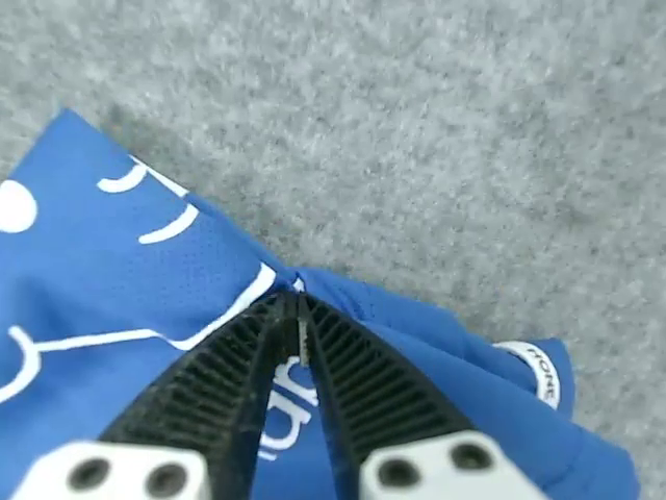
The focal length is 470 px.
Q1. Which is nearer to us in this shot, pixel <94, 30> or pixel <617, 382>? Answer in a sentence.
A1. Between pixel <94, 30> and pixel <617, 382>, the one closer to the camera is pixel <94, 30>.

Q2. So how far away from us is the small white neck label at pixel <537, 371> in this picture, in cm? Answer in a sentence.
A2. Relative to the camera, the small white neck label at pixel <537, 371> sits at a depth of 14.6 centimetres.

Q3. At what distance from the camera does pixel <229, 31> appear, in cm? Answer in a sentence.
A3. Pixel <229, 31> has a depth from the camera of 13.4 centimetres.

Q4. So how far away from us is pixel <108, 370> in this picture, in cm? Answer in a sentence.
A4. From where the picture was taken, pixel <108, 370> is about 12.9 centimetres away.

